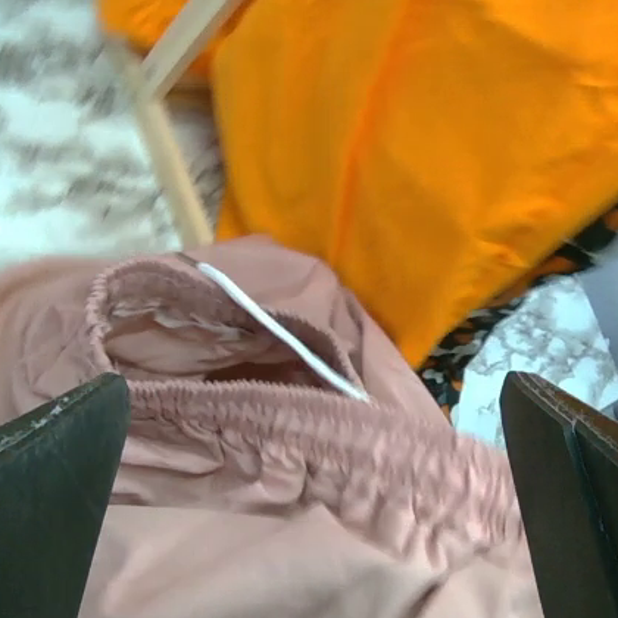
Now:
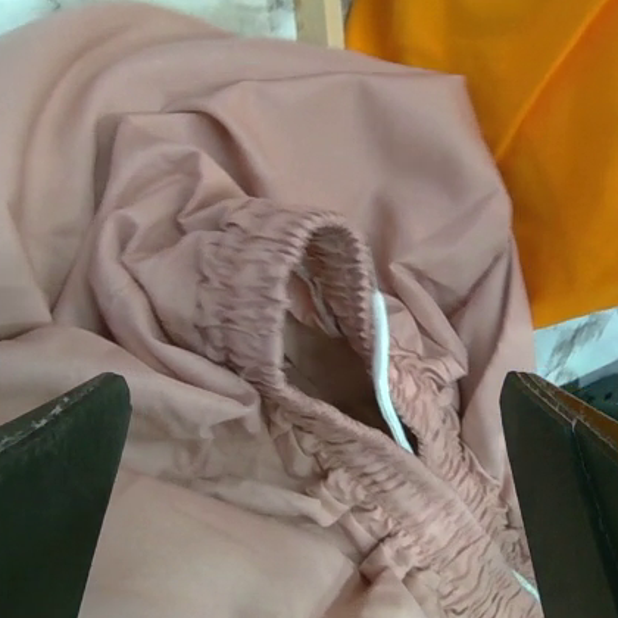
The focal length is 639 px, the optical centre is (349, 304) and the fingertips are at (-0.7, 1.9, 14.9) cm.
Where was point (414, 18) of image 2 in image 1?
[251, 209]
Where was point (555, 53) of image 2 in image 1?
[334, 204]
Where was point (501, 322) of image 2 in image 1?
[372, 366]
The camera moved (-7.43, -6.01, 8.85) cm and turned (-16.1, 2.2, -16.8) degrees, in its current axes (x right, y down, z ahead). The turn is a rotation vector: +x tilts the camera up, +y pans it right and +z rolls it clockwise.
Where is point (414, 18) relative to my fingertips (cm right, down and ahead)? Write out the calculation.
Match in image 1: (251, 209)
Lens distortion: small
Without the rotation = (251, 209) rotated by (16.1, -2.2, 16.8) degrees = (278, -18)
Shift in x = 278 - 414 = -136 px
Pixels from centre = 278 - 349 = -71 px
Depth = (focal length * move right - pixels from centre * move ahead) / shift = (639 * (-7.43) - (-71) * 8.85) / (-136) = (-4747.77 - (-628.35)) / (-136) = -4119.42 / (-136) = 30.3 cm
Right of the camera = (x - centre x) * depth / focal length = (414 - 349) * 30.3 / 639 = 3.1 cm
Down from the camera = (y - centre y) * depth / focal length = (18 - 304) * 30.3 / 639 = -13.6 cm
Offset = (right, down, depth) - fingertips = (3.1, -13.6, 30.3) - (-0.7, 1.9, 14.9) = (3.8, -15.5, 15.4) cm
If I closed now, would that point be between the fingertips? no
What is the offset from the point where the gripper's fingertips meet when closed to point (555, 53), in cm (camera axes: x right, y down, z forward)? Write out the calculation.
Match in image 1: (334, 204)
Lens distortion: small
Without the rotation = (334, 204) rotated by (16.1, -2.2, 16.8) degrees = (367, 5)
Shift in x = 367 - 555 = -188 px
Pixels from centre = 367 - 349 = 18 px
Depth = (focal length * move right - pixels from centre * move ahead) / shift = (639 * (-7.43) - 18 * 8.85) / (-188) = (-4747.77 - 159.3) / (-188) = -4907.07 / (-188) = 26.1 cm
Right of the camera = (x - centre x) * depth / focal length = (555 - 349) * 26.1 / 639 = 8.4 cm
Down from the camera = (y - centre y) * depth / focal length = (53 - 304) * 26.1 / 639 = -10.3 cm
Offset = (right, down, depth) - fingertips = (8.4, -10.3, 26.1) - (-0.7, 1.9, 14.9) = (9.1, -12.2, 11.2) cm
If I closed now, would that point be between the fingertips? no
